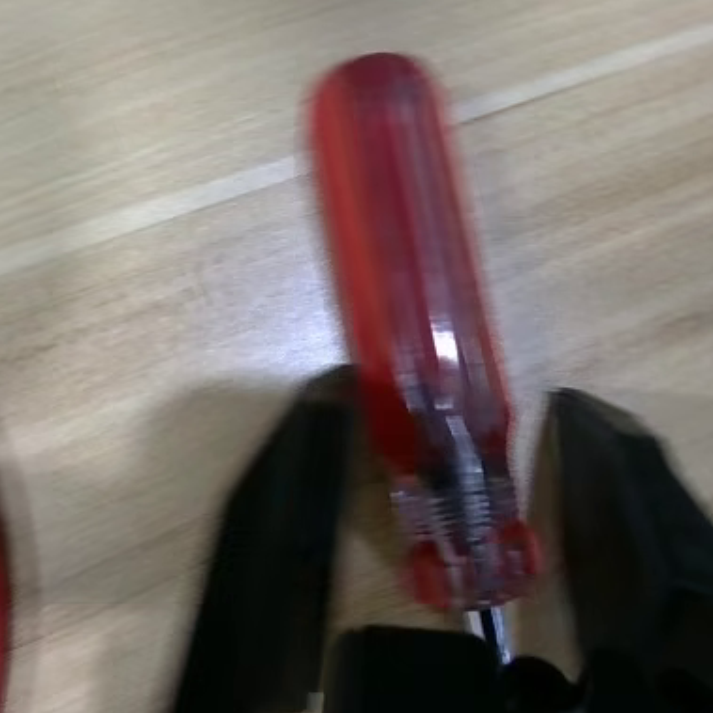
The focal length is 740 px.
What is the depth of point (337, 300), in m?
0.13
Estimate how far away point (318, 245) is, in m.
0.13
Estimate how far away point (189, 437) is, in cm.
12.2
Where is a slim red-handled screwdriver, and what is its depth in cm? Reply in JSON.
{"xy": [420, 392], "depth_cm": 10.5}
